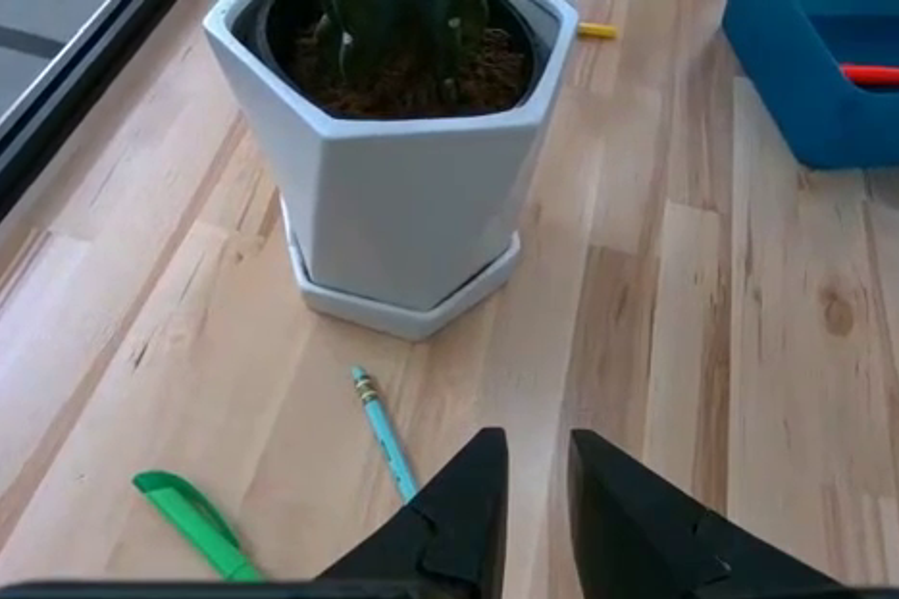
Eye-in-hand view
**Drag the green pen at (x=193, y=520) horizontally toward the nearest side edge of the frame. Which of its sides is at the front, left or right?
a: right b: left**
b: left

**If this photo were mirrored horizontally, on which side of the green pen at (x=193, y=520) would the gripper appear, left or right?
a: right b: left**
b: left

